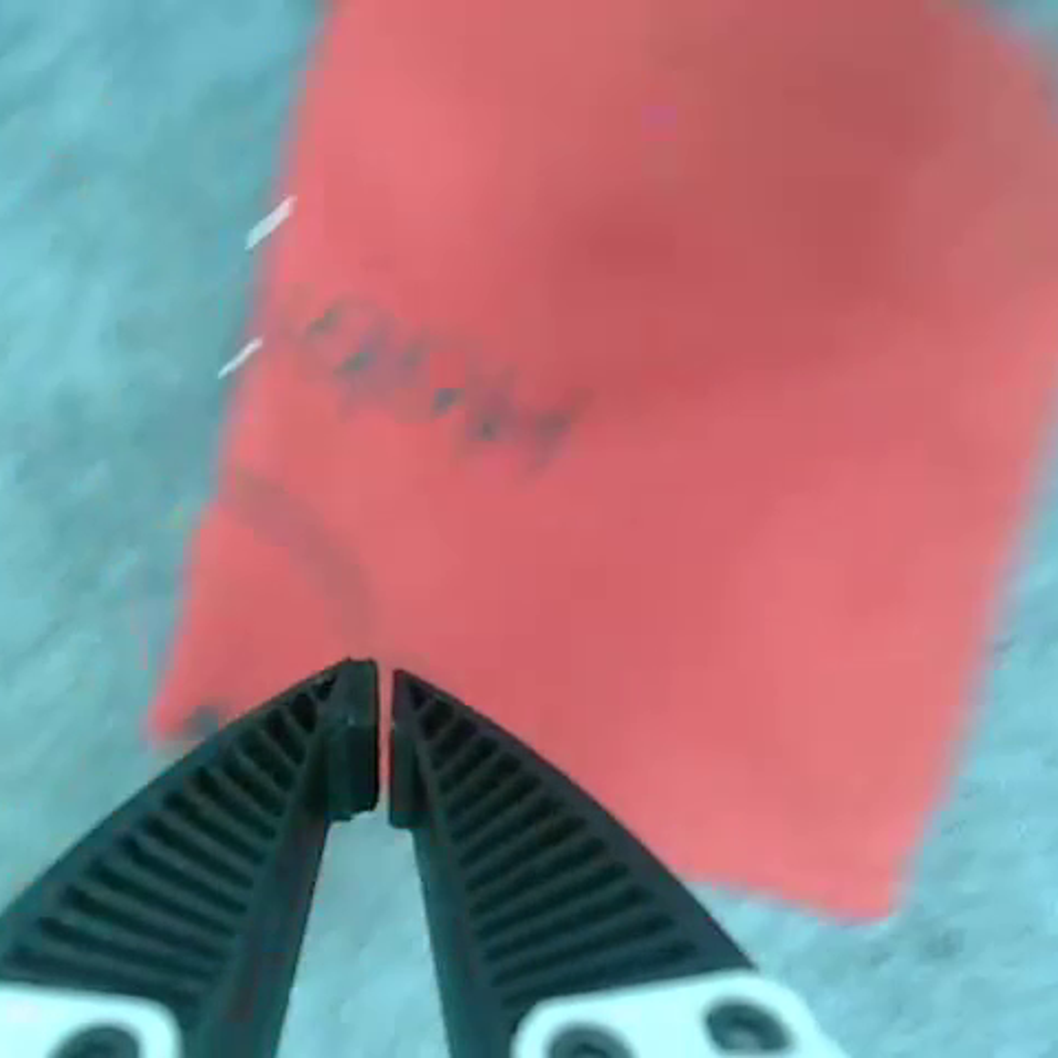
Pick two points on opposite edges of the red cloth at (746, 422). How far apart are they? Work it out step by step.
True span ≈ 19.3 cm
Edge pixels: (260, 300), (1029, 493)
Span in pixels = √((1029 − 260)² + (493 − 300)²) = 793 px
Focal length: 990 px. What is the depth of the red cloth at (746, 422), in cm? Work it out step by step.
Depth = focal length × true span ÷ span in pixels = 990 × 19.3 ÷ 793 = 24.1 cm
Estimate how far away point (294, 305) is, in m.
0.221
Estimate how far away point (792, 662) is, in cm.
25.1
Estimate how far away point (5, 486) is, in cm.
22.7
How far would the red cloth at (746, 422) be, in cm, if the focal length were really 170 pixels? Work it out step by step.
Depth = focal length × true span ÷ span in pixels = 170 × 19.3 ÷ 793 = 4.1 cm
